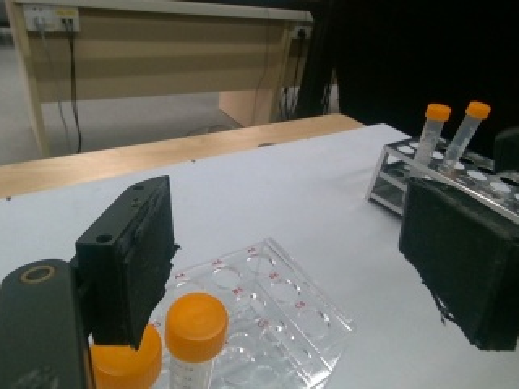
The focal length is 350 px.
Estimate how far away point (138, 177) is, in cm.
39.7
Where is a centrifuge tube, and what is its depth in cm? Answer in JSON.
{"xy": [479, 109], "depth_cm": 36.8}
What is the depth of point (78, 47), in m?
1.314
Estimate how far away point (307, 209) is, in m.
0.388
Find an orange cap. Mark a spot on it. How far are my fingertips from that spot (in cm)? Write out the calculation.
Where the fingertips would meet: pixel (283, 214), depth ≈ 11.2 cm
Orange cap: pixel (197, 313), depth ≈ 11.7 cm
Forward = object depth - fingertip depth = 11.7 - 11.2 = 0.5 cm
Right of the fingertips ≈ -2.8 cm
Down from the fingertips ≈ 3.4 cm
Distance = sqrt(forward^2 + right^2 + down^2) = sqrt(0.5^2 + (-2.8)^2 + 3.4^2) = 4.4 cm
